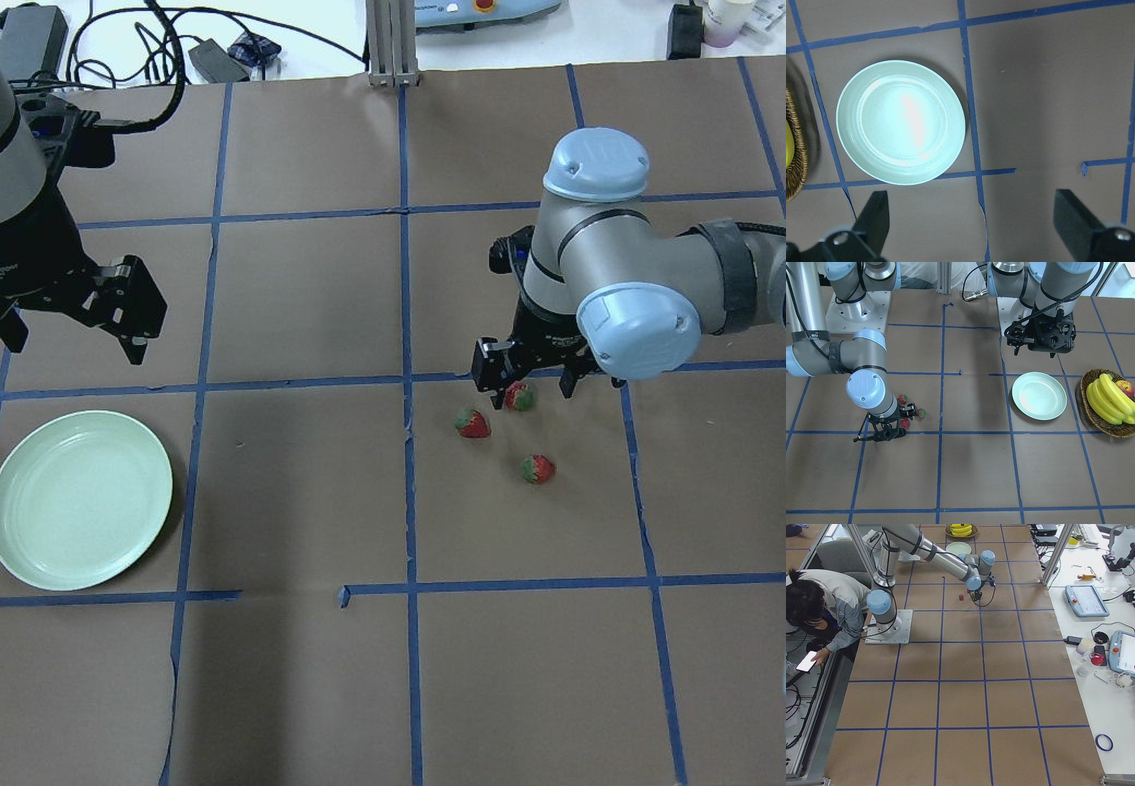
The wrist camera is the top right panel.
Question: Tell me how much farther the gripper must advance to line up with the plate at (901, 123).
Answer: Around 27.6 cm.

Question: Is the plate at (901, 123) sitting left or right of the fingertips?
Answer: Left.

